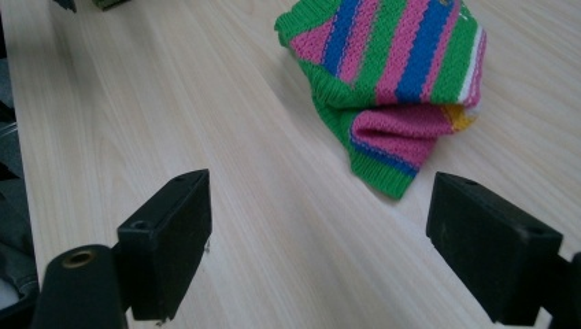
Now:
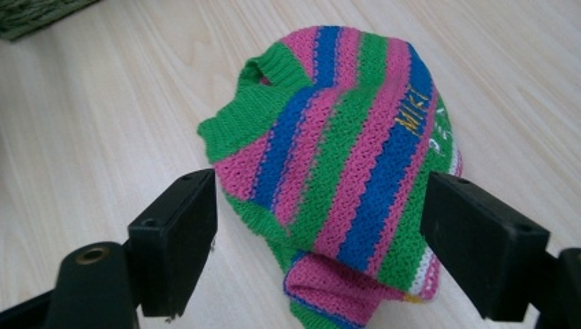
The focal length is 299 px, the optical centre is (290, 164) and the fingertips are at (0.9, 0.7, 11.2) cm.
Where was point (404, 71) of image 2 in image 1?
out of view
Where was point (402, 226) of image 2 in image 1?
[446, 60]
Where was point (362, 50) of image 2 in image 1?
out of view
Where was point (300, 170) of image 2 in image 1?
[358, 44]
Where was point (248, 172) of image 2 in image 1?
[318, 45]
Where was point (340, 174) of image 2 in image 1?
[391, 40]
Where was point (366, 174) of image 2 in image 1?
[412, 36]
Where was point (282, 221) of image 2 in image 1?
[347, 81]
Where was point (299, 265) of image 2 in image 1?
[362, 114]
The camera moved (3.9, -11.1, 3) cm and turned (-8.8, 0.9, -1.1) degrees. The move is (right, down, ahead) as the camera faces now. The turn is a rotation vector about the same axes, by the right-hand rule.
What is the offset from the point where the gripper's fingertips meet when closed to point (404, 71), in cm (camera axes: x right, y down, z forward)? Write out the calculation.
Match in image 1: out of view, so can't triangulate
Depth ≈ 17.4 cm
Right of the camera = (x - centre x) × depth / focal length = (404 - 290) × 17.4 / 299 = 6.6 cm
Down from the camera = (y - centre y) × depth / focal length = (71 - 164) × 17.4 / 299 = -5.4 cm
Offset = (right, down, depth) - fingertips = (6.6, -5.4, 17.4) - (0.9, 0.7, 11.2) = (5.7, -6.1, 6.2) cm
Is that point where the fingertips would close? no
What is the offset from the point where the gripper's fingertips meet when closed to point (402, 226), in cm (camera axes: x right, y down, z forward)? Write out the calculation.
Match in image 1: (446, 60)
Lens distortion: small
Without the rotation = (446, 60) rotated by (8.8, -0.9, 1.1) degrees = (453, 10)
Parallax in y = 10 - 226 = -216 px
Pixels from centre = 10 - 164 = -154 px
Depth = (focal length × move down - pixels from centre × move ahead) / parallax = (299 × (-11.1) - (-154) × 3) / (-216) = (-3318.9 - (-462)) / (-216) = -2856.9 / (-216) = 13.2 cm
Right of the camera = (x - centre x) × depth / focal length = (402 - 290) × 13.2 / 299 = 4.9 cm
Down from the camera = (y - centre y) × depth / focal length = (226 - 164) × 13.2 / 299 = 2.7 cm
Offset = (right, down, depth) - fingertips = (4.9, 2.7, 13.2) - (0.9, 0.7, 11.2) = (4.0, 2.0, 2.0) cm
Is that point where the fingertips would close? no
